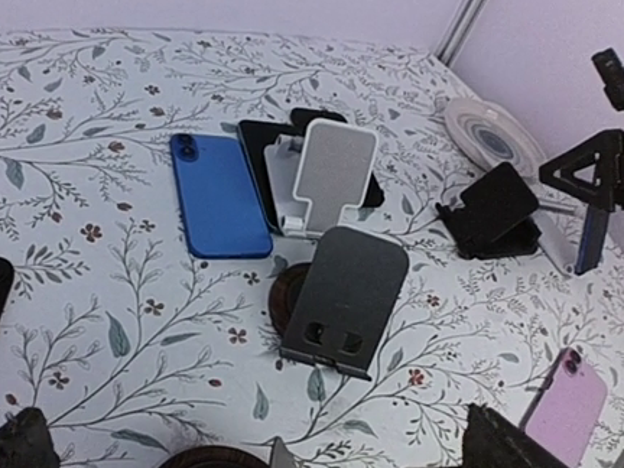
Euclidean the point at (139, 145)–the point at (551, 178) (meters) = 0.38
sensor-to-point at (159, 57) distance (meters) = 0.54
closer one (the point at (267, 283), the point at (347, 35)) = point at (267, 283)
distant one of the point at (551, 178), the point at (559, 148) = point at (559, 148)
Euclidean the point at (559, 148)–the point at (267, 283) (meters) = 0.65
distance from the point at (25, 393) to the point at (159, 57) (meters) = 0.43
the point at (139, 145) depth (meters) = 0.43
